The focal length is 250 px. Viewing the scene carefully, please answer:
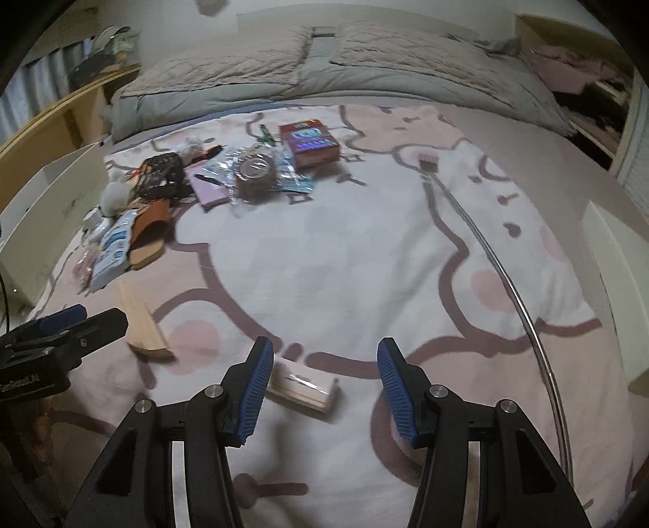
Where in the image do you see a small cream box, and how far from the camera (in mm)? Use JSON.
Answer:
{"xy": [302, 384], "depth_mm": 123}

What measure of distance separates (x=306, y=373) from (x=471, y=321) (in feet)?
0.372

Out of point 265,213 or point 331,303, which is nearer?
point 331,303

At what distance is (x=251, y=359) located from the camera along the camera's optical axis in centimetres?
9.4

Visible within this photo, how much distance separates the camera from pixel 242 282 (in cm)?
18.2

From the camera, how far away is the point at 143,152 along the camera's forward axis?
1.341 feet

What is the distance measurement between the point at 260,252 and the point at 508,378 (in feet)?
0.678

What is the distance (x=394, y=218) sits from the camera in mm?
220

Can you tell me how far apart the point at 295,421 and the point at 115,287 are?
210mm

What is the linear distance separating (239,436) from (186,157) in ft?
1.293

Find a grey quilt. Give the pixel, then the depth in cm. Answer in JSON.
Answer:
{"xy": [325, 69], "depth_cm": 58.3}

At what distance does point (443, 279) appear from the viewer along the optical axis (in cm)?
17.5

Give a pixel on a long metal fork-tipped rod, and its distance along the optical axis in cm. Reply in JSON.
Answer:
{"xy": [499, 263], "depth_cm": 17.7}

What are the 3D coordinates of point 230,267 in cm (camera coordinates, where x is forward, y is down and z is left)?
(19.1, -1.0, 7.7)

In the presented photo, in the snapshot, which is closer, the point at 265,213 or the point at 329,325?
the point at 329,325

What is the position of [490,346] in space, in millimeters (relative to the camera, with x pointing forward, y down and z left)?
(135, 44, -107)

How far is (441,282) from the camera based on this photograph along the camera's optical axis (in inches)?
6.85

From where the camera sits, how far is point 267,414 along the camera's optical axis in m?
0.125

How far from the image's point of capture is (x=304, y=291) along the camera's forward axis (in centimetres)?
17.6

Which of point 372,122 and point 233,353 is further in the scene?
point 372,122
